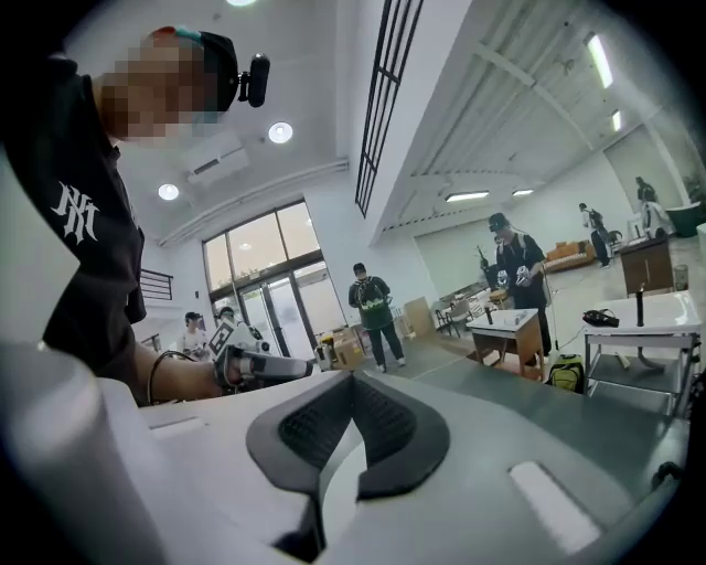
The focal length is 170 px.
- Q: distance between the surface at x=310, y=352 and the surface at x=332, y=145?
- 5.64 meters
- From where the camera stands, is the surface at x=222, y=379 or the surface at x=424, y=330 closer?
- The surface at x=222, y=379
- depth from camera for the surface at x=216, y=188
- 3.59 meters
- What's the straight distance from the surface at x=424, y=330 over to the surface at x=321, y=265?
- 3.06 meters
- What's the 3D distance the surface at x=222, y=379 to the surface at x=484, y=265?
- 5.54 meters
